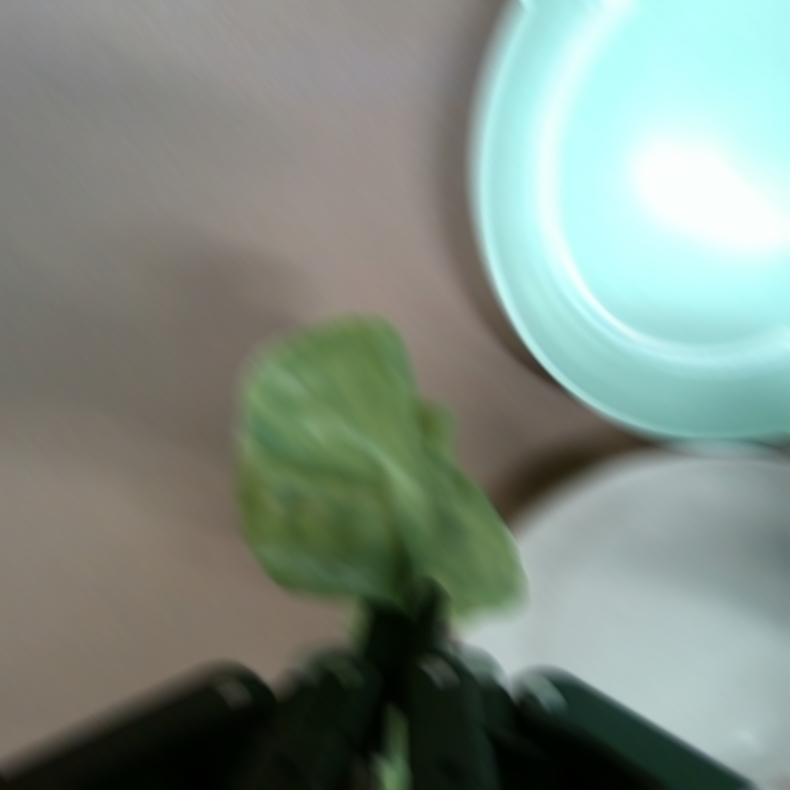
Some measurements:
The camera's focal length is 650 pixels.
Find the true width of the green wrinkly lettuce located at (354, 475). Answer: approx. 5.4 cm
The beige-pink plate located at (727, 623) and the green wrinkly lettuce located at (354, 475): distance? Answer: approx. 22.9 cm
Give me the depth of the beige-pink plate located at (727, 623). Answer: approx. 29.7 cm
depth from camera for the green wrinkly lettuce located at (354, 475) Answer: approx. 14.8 cm
